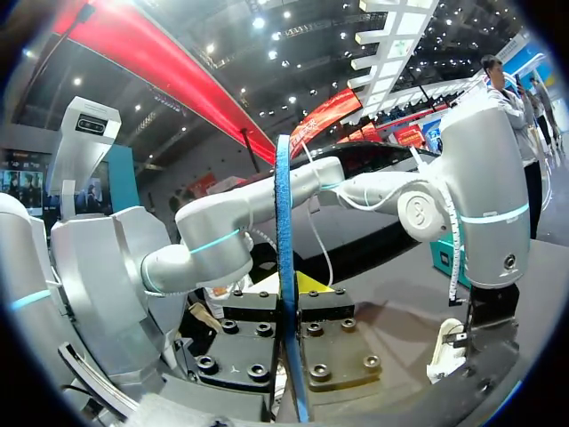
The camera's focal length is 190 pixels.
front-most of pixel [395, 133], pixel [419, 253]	pixel [419, 253]
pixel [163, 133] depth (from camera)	16.9ft
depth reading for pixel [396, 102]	19.8ft
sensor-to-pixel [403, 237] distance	7.9ft
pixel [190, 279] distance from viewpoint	1.2ft
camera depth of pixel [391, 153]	7.8ft
